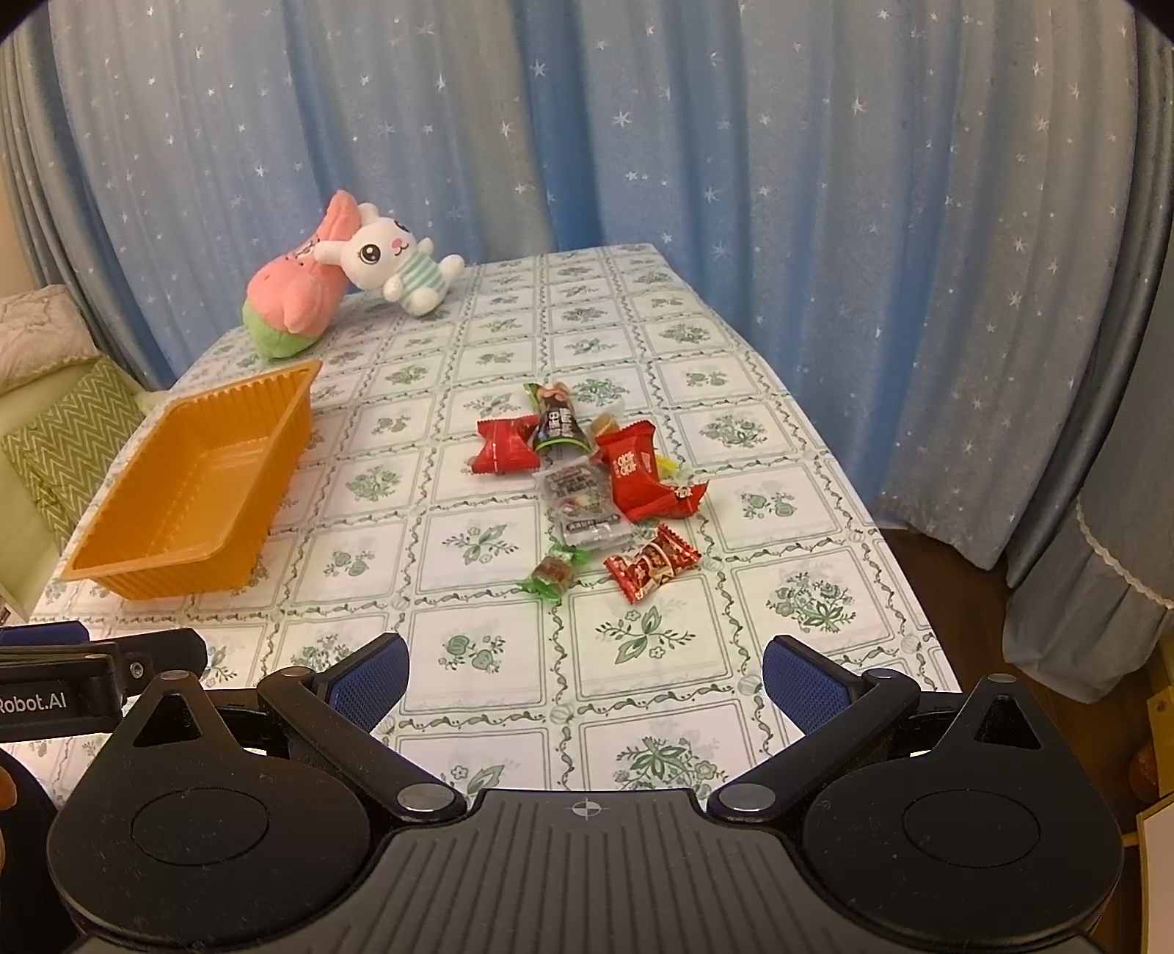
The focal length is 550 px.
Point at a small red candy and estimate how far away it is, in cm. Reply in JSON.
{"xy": [649, 564], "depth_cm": 33.0}
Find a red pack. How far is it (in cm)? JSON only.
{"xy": [637, 468], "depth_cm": 36.2}
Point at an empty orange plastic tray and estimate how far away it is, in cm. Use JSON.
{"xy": [199, 492], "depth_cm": 47.1}
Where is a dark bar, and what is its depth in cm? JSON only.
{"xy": [560, 426], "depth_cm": 44.8}
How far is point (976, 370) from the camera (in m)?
0.933
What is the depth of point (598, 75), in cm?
68.6
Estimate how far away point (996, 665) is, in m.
0.990
